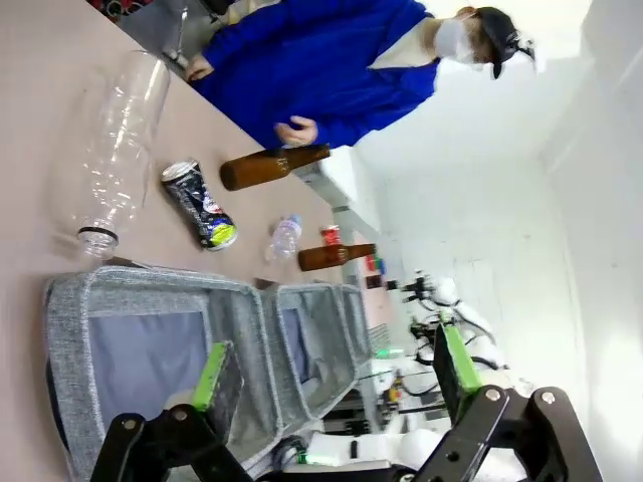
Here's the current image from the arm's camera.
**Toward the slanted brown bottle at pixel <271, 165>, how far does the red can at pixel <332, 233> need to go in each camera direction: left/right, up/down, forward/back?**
left by 11.2 cm / up by 9.1 cm / back by 54.0 cm

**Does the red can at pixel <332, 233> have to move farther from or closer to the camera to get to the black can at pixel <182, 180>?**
closer

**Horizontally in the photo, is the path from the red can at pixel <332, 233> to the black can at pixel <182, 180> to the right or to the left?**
left

